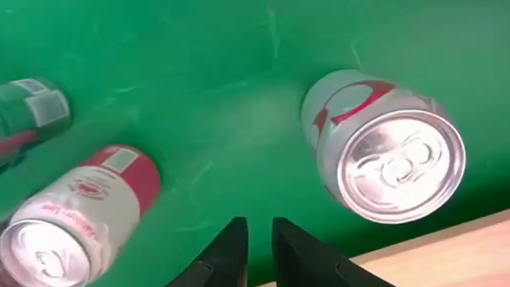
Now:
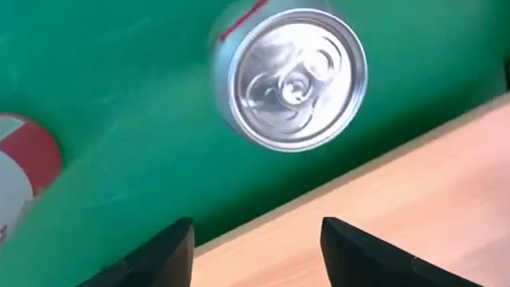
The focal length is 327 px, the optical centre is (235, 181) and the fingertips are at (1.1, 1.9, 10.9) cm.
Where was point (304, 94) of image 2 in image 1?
[403, 177]
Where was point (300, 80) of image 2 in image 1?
[401, 165]
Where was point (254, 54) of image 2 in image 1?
[363, 141]
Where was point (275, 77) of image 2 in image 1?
[379, 161]
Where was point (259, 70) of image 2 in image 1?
[365, 153]
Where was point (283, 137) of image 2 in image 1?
[378, 210]
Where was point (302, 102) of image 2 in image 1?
[400, 183]
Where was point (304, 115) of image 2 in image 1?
[400, 193]
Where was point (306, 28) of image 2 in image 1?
[413, 124]
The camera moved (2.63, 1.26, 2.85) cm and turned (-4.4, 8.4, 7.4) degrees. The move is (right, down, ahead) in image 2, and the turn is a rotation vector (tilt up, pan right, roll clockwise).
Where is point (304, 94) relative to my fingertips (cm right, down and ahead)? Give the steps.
Match in image 1: (403, 177)
Lens distortion: small
With the camera's turn undone = (403, 177) rotated by (4.4, -8.4, -7.4) degrees = (344, 135)
Parallax in y = 135 - 94 = 41 px
Pixels from centre = 135 - 181 = -46 px
Depth = (focal length × move down - pixels from centre × move ahead) / parallax = (327 × 1.26 - (-46) × 2.85) / 41 = (412.02 - (-131.1)) / 41 = 543.12 / 41 = 13.2 cm
Right of the camera = (x - centre x) × depth / focal length = (304 - 235) × 13.2 / 327 = 2.8 cm
Down from the camera = (y - centre y) × depth / focal length = (94 - 181) × 13.2 / 327 = -3.5 cm
From the fingertips = (right, down, depth) - fingertips = (2.8, -3.5, 13.2) - (1.1, 1.9, 10.9) = (1.7, -5.4, 2.3) cm
Is that point where the fingertips would close? no
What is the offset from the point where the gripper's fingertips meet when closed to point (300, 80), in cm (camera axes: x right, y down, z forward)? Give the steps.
Match in image 1: (401, 165)
Lens distortion: small
With the camera's turn undone = (401, 165) rotated by (4.4, -8.4, -7.4) degrees = (341, 124)
Parallax in y = 124 - 80 = 44 px
Pixels from centre = 124 - 181 = -57 px
Depth = (focal length × move down - pixels from centre × move ahead) / parallax = (327 × 1.26 - (-57) × 2.85) / 44 = (412.02 - (-162.45)) / 44 = 574.47 / 44 = 13.1 cm
Right of the camera = (x - centre x) × depth / focal length = (300 - 235) × 13.1 / 327 = 2.6 cm
Down from the camera = (y - centre y) × depth / focal length = (80 - 181) × 13.1 / 327 = -4.0 cm
From the fingertips = (right, down, depth) - fingertips = (2.6, -4.0, 13.1) - (1.1, 1.9, 10.9) = (1.5, -5.9, 2.2) cm
Is that point where the fingertips would close? no
